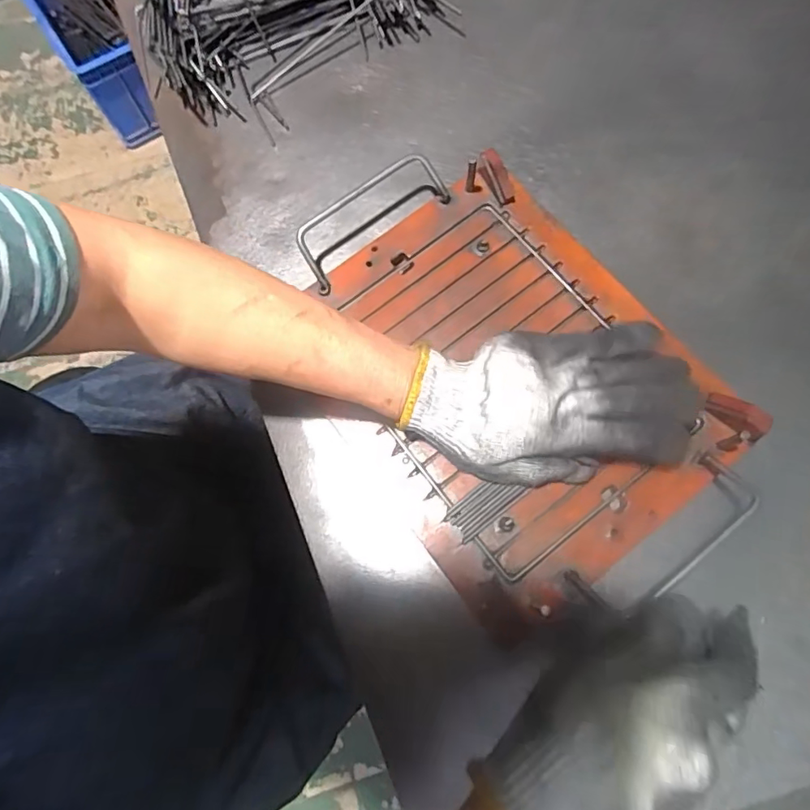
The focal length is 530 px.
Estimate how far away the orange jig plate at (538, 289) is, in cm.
39.2
